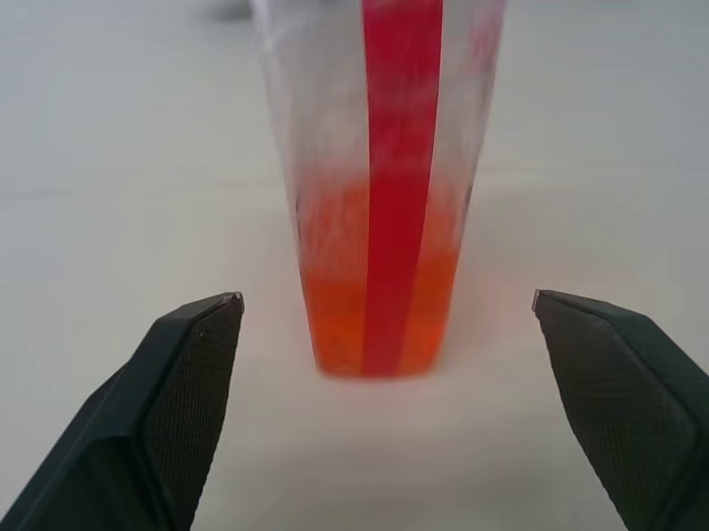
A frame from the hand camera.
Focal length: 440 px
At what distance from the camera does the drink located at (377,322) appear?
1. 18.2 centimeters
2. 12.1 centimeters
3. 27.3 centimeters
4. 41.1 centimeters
2.
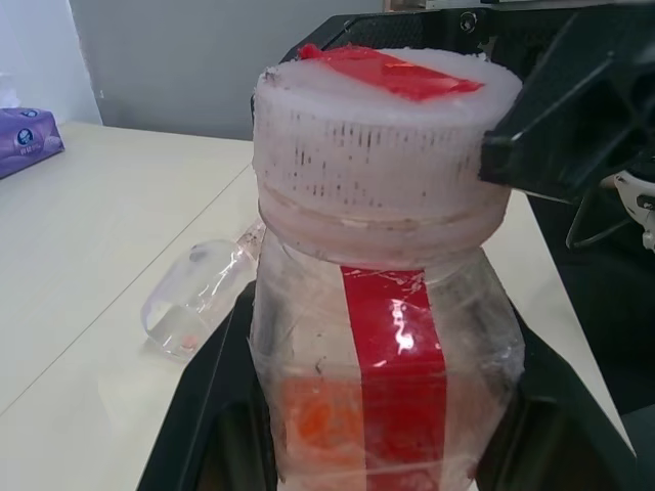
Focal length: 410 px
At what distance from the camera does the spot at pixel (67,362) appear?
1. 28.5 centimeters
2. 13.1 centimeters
1.
